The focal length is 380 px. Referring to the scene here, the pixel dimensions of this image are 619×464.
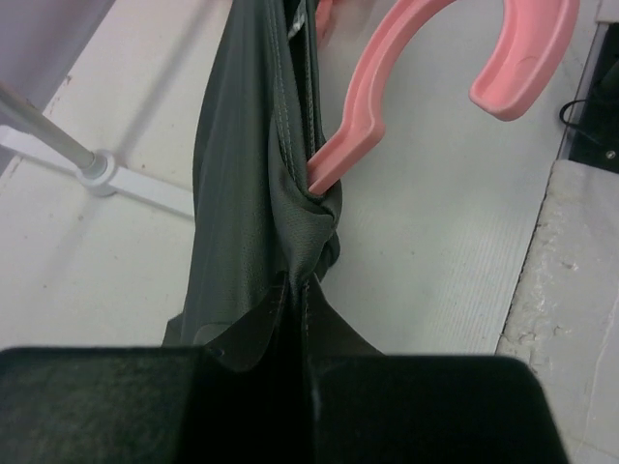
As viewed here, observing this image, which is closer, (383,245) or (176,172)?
(383,245)

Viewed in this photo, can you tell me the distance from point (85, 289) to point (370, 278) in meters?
0.361

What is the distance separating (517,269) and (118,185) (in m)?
0.497

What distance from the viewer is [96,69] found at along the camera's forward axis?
0.579 metres

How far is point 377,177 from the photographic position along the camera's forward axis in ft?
1.525

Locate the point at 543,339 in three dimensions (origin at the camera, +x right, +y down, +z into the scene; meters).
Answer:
(0.234, 0.108, 0.385)

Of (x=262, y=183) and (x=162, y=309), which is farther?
(x=162, y=309)

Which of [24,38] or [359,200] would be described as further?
[24,38]

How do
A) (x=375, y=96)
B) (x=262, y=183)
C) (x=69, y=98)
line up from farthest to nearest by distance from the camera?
(x=69, y=98) > (x=262, y=183) > (x=375, y=96)

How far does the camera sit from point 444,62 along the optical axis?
0.497 meters

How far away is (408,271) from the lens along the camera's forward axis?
42.8 cm

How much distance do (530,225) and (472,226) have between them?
0.208 feet

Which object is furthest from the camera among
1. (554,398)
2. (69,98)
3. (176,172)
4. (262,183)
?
(69,98)

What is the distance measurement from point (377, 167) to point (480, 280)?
178mm

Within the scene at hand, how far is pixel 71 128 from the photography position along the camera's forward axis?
55.4cm

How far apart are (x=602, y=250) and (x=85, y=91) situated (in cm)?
72.0

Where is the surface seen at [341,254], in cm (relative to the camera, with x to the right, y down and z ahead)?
(3.1, 2.3, 44.4)

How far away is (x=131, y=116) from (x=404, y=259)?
1.430 feet

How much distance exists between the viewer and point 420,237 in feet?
1.433

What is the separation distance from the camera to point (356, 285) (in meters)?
0.432

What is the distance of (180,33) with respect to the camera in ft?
1.886

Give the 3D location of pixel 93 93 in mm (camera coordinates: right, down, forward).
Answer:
(-338, -215, 566)

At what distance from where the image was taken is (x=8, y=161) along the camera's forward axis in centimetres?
55.2
